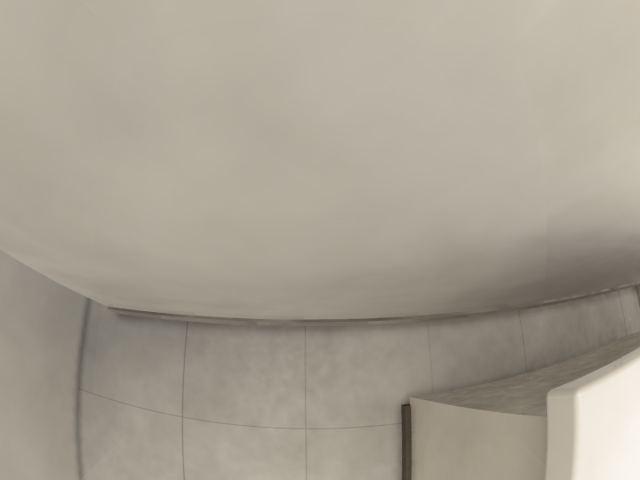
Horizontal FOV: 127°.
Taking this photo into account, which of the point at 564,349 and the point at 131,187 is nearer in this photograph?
the point at 131,187

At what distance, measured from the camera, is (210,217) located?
1.081 feet

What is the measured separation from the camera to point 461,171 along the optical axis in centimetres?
25.4

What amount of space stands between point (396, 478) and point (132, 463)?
995 mm

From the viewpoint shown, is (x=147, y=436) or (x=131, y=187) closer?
(x=131, y=187)

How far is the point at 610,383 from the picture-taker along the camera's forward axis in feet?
0.567

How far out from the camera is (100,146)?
20.4 cm

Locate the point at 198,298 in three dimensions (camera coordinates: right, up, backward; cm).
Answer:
(-31.5, -15.2, -69.0)

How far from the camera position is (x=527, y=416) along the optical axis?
29.2 centimetres

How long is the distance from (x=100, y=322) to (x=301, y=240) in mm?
1137

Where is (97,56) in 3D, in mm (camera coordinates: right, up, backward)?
(-153, 126, -127)

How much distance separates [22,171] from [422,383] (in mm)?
1163

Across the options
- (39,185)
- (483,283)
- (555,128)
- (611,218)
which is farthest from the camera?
(483,283)

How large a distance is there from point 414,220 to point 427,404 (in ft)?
2.055

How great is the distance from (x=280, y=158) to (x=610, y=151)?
1.199 ft

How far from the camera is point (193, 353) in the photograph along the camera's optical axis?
0.929 metres

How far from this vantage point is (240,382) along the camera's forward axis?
0.892m

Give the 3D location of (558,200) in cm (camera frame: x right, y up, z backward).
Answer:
(31.8, 5.3, -28.9)

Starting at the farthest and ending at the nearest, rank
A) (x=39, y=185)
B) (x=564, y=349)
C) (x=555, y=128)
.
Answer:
(x=564, y=349) → (x=39, y=185) → (x=555, y=128)

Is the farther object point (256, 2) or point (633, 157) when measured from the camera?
point (633, 157)

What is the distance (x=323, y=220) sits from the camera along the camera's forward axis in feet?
1.119

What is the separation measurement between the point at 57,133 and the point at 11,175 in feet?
0.506

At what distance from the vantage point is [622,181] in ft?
0.765
